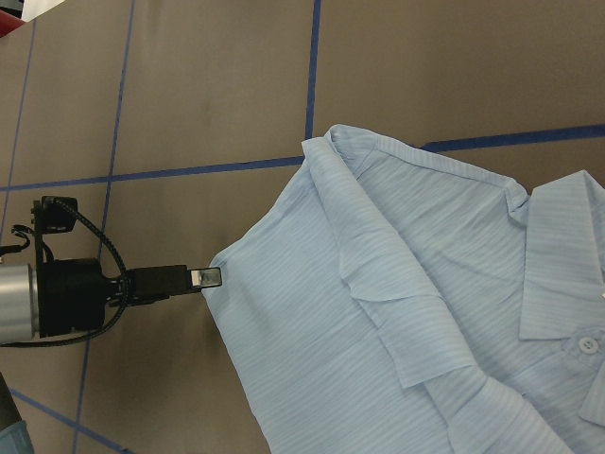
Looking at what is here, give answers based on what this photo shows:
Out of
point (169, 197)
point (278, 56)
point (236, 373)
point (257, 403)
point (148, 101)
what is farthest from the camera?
point (148, 101)

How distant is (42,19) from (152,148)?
1.848 ft

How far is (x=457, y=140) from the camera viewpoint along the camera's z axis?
39.9cm

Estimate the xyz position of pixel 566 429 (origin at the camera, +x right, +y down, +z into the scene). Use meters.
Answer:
(0.196, 0.152, 0.324)

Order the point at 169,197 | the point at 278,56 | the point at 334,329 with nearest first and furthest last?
1. the point at 334,329
2. the point at 278,56
3. the point at 169,197

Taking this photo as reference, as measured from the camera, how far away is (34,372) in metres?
0.76

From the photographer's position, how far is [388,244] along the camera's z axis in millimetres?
398

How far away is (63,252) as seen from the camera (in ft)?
2.49

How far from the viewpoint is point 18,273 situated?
1.244 ft

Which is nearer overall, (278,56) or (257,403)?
(257,403)

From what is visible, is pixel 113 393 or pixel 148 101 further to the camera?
pixel 148 101

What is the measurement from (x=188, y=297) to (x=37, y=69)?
0.70 m

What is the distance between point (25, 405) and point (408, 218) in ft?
2.48

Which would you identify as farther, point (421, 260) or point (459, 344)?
point (421, 260)

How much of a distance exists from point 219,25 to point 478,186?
432 mm

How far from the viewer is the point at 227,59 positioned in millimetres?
592

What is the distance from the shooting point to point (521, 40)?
37.9 centimetres

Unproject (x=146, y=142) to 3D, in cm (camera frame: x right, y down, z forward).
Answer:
(-24.2, -12.8, 67.1)

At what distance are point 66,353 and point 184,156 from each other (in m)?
0.39

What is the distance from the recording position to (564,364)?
0.33 m

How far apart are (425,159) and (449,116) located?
4.4cm

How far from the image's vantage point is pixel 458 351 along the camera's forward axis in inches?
13.81

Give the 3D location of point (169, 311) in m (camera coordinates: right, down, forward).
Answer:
(-0.179, 0.115, 0.586)
